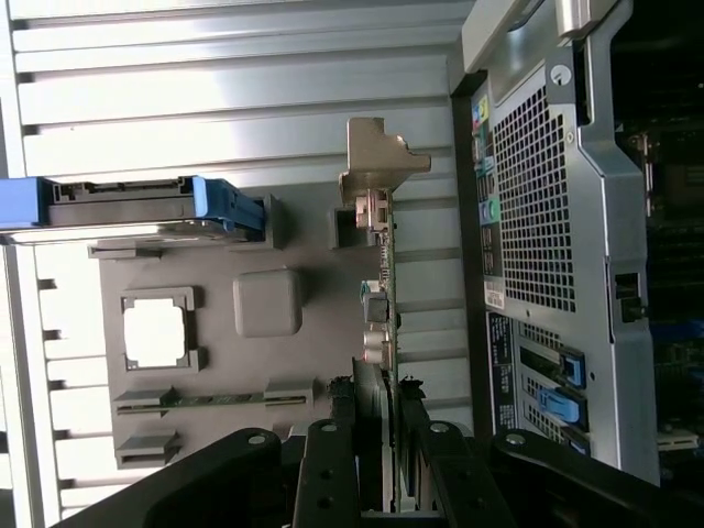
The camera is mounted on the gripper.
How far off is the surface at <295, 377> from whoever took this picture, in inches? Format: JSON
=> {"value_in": 13.1}
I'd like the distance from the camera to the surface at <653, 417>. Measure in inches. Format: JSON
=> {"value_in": 6.8}
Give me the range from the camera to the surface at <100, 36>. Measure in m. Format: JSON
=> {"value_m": 0.332}
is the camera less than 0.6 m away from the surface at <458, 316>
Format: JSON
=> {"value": true}
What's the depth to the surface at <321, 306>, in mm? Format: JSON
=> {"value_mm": 332}
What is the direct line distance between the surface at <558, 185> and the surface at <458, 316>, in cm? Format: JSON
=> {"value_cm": 15.5}
